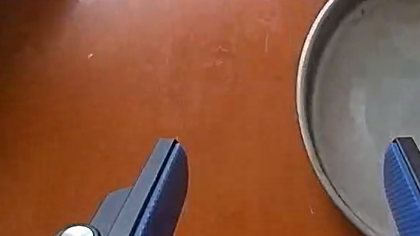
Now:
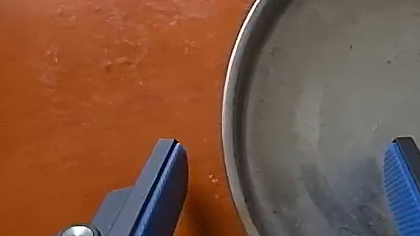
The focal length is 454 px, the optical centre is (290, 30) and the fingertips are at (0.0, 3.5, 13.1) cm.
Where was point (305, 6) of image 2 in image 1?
[348, 30]
